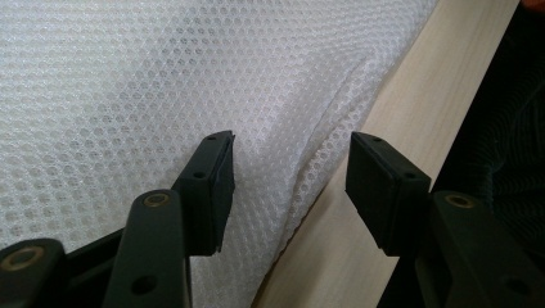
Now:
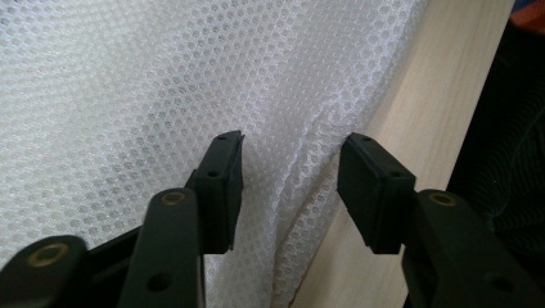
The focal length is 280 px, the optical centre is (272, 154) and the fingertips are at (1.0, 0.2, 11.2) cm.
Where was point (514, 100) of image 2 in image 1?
[518, 73]
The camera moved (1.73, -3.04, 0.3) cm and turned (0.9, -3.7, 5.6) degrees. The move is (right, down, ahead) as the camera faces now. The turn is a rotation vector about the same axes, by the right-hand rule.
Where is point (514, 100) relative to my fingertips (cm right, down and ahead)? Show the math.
Match in image 1: (518, 73)
Lens distortion: small
With the camera's turn undone = (518, 73) rotated by (-0.9, 3.7, -5.6) degrees = (541, 47)
Parallax in y = 47 - 100 = -53 px
Pixels from centre = 47 - 154 = -107 px
Depth = (focal length * move down - pixels from centre * move ahead) / parallax = (280 * (-3.04) - (-107) * 0.3) / (-53) = (-851.2 - (-32.1)) / (-53) = -819.1 / (-53) = 15.5 cm
Right of the camera: about 13.6 cm
Down from the camera: about -3.0 cm
Offset = (right, down, depth) - fingertips = (13.6, -3.0, 15.5) - (1.0, 0.2, 11.2) = (12.6, -3.2, 4.3) cm
Between the fingers? no
